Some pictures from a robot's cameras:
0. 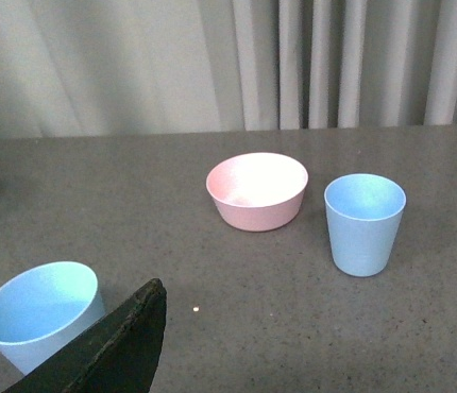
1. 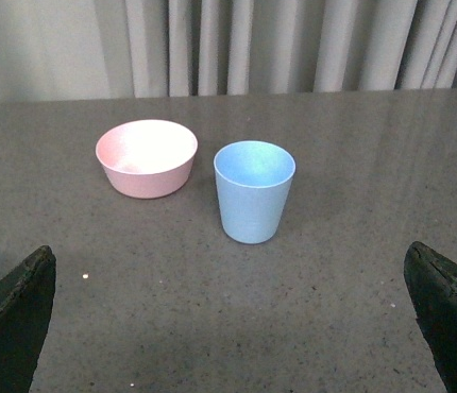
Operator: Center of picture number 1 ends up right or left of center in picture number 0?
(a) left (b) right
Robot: b
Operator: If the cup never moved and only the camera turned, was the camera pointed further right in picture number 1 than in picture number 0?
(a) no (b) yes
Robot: b
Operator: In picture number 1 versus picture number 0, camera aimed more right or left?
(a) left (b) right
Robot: b
